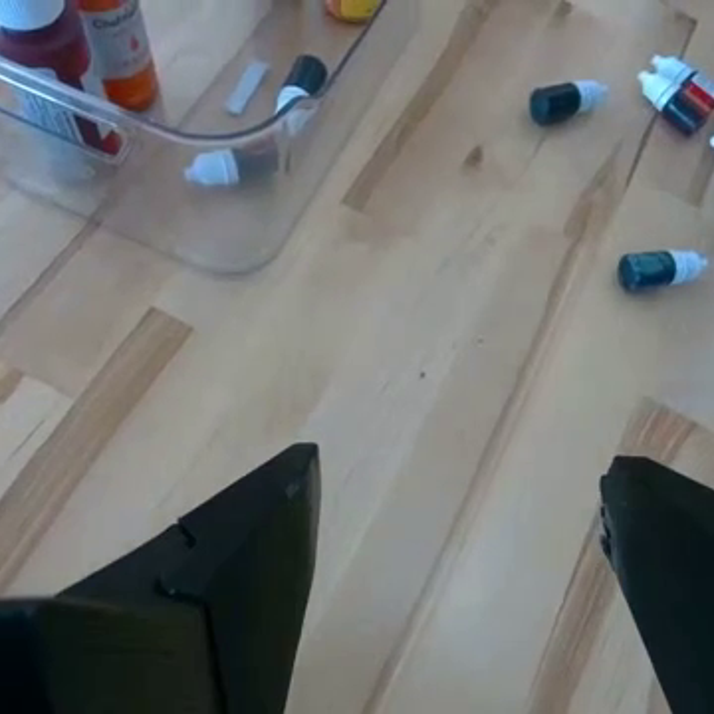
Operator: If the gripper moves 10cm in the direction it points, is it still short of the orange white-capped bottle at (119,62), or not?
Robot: Yes.
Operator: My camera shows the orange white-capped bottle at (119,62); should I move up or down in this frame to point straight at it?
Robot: Up.
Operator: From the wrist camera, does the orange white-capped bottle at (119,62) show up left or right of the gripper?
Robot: Left.
